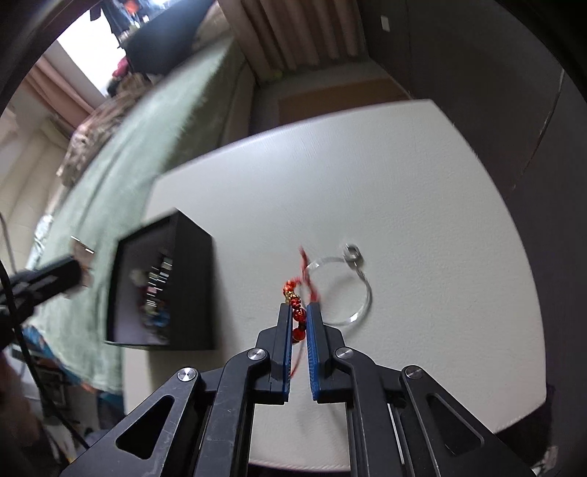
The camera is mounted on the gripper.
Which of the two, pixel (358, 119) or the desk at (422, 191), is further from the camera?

Farther: pixel (358, 119)

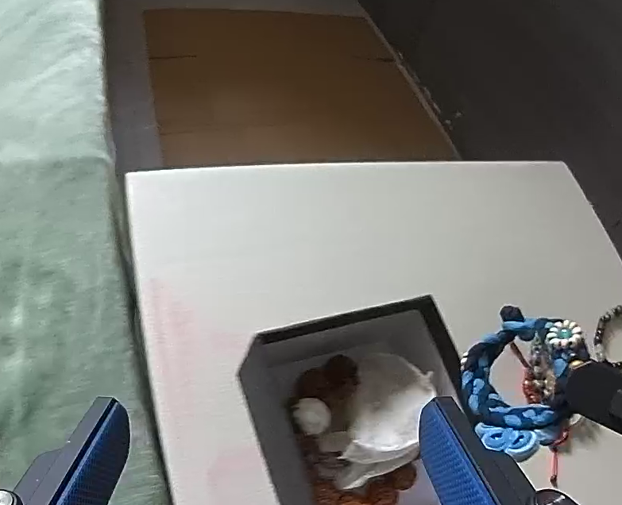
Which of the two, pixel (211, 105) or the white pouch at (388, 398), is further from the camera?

Farther: pixel (211, 105)

